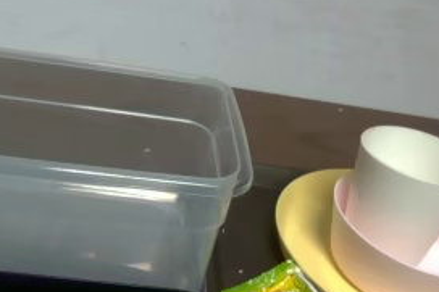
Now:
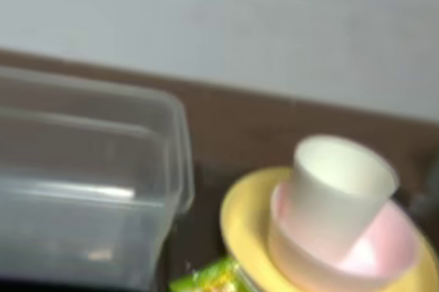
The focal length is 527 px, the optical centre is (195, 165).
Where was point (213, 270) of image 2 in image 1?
[271, 274]
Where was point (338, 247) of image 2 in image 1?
[414, 246]
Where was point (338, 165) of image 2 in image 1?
[410, 151]
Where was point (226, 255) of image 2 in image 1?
[285, 260]
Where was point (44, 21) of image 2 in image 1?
[78, 26]
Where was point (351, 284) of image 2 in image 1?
[433, 289]
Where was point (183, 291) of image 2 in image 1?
out of view
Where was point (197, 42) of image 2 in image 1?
[238, 44]
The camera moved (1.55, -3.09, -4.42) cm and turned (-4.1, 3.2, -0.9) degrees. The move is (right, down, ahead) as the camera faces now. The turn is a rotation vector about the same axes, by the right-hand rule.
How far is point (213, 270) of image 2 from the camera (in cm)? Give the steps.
Same point in image 1: (271, 274)
Lens distortion: small
Corrected for the turn = (271, 274) rotated by (4.1, -3.2, 0.9) degrees = (239, 236)
Parallax in y = 236 - 270 = -34 px
Pixels from centre = 236 - 165 = 71 px
Depth = (focal length × move down - pixels from centre × move ahead) / parallax = (527 × (-3.09) - 71 × (-4.42)) / (-34) = (-1628.43 - (-313.82)) / (-34) = -1314.61 / (-34) = 38.7 cm
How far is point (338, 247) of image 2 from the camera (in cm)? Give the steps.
Same point in image 1: (414, 246)
Lens distortion: small
Corrected for the turn = (414, 246) rotated by (4.1, -3.2, 0.9) degrees = (378, 210)
Parallax in x = 378 - 338 = 40 px
Pixels from centre = 378 - 195 = 183 px
Depth = (focal length × move right - pixels from centre × move ahead) / parallax = (527 × 1.55 - 183 × (-4.42)) / 40 = (816.85 - (-808.86)) / 40 = 1625.71 / 40 = 40.6 cm
